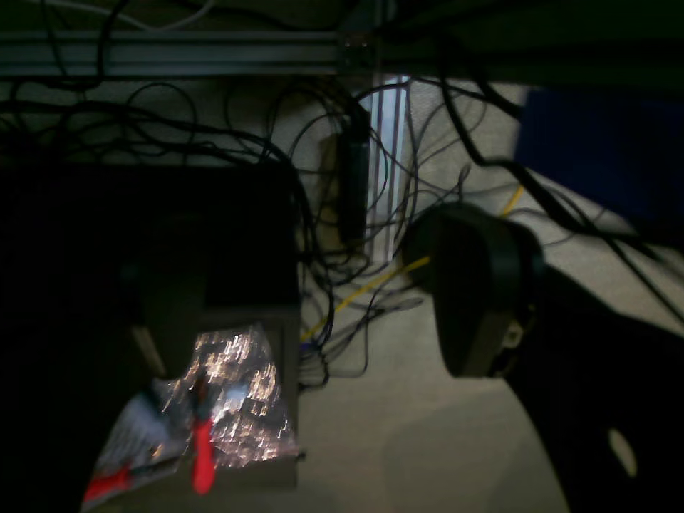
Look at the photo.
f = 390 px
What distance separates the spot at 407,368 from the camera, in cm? 52.5
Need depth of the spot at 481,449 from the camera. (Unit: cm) 59.7
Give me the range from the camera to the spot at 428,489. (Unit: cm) 62.5
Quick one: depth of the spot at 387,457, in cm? 58.9
